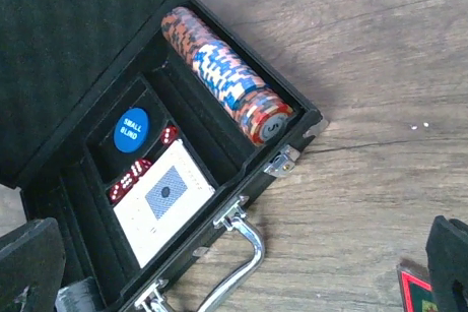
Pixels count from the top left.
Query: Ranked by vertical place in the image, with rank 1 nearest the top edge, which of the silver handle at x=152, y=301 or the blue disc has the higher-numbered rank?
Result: the silver handle
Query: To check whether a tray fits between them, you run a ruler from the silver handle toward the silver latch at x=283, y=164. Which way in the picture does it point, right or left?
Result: right
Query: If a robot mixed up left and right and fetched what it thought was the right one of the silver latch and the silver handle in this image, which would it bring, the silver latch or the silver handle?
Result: the silver handle
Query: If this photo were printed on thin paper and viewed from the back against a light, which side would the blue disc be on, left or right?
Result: right
